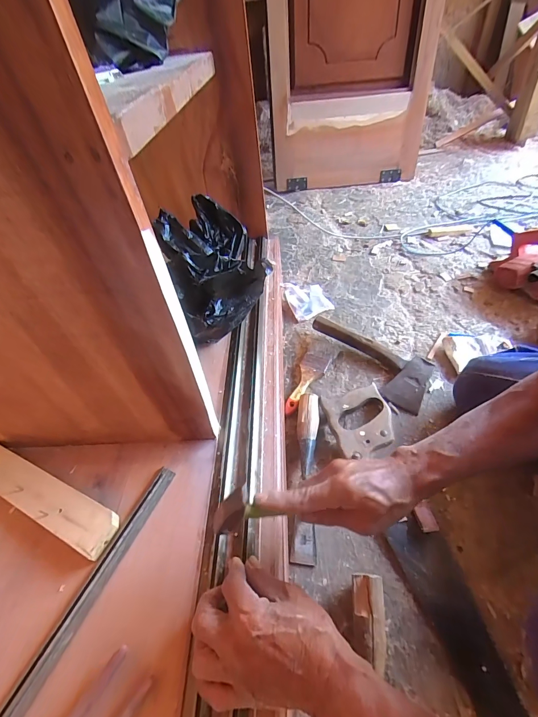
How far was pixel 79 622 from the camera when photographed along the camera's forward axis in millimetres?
340

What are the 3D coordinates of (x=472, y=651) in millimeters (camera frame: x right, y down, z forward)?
(242, 349, 394)

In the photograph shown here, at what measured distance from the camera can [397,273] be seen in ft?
3.08

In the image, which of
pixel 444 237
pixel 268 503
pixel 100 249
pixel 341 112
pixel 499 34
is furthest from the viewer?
pixel 499 34

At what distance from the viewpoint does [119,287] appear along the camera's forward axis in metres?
0.29

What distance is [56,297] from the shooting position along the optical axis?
0.30 metres

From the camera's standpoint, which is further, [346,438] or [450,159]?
[450,159]

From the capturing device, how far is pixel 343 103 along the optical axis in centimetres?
126.3

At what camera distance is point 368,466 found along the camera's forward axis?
35.3cm

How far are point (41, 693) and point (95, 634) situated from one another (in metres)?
0.06

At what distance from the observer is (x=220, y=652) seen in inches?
11.12

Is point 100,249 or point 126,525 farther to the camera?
point 126,525

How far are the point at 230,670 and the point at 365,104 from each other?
5.391 feet

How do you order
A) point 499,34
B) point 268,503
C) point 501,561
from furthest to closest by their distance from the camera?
point 499,34 → point 501,561 → point 268,503

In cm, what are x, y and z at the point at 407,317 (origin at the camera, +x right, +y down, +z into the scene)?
(34.2, -10.1, 81.9)

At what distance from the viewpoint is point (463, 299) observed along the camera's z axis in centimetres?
85.9

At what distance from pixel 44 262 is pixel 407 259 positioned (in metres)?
0.95

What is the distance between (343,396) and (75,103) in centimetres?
56.0

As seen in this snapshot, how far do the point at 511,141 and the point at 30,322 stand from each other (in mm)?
2064

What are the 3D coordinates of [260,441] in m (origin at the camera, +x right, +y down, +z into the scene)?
(-0.013, 0.118, 0.475)

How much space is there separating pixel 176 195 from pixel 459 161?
4.652 ft

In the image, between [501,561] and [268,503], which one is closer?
[268,503]

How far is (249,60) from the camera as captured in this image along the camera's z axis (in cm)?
61.3
